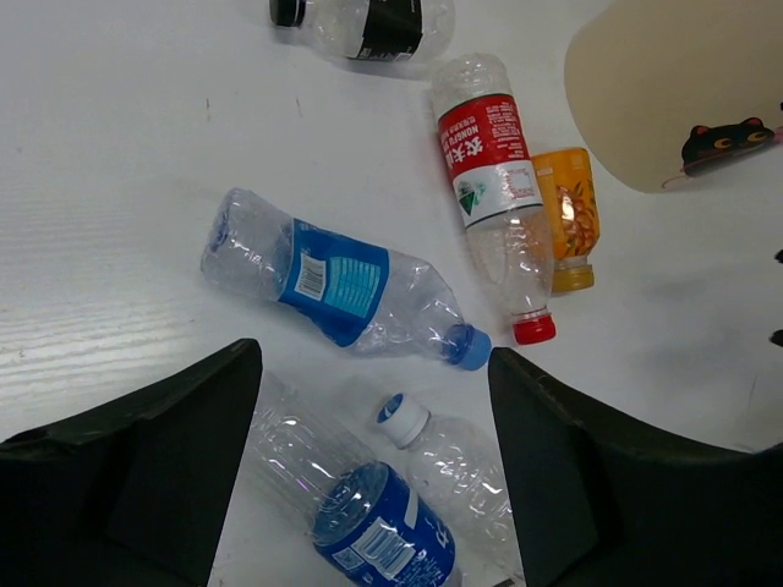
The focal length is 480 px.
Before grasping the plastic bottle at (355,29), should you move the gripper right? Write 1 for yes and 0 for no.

0

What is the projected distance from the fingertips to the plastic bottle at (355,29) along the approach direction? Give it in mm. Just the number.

275

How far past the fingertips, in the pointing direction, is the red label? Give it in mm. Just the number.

238

